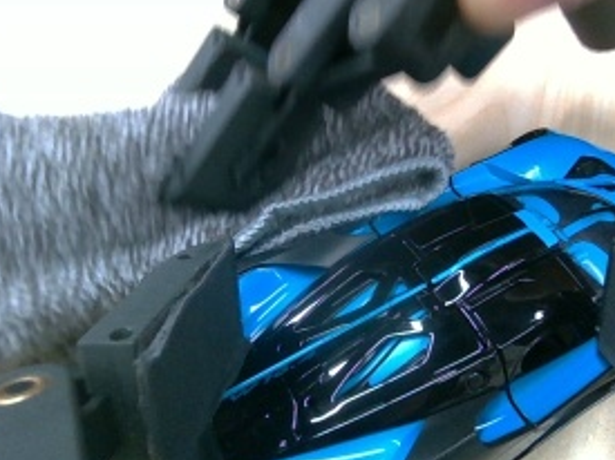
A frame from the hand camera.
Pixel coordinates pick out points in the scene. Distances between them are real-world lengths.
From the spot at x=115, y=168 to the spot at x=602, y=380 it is 111 mm.
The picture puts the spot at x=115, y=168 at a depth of 113 mm.
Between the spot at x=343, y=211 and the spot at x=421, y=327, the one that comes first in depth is the spot at x=421, y=327.
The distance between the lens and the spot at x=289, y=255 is 104 mm.
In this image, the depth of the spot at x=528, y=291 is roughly 96 mm.
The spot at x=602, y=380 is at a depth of 87 mm.
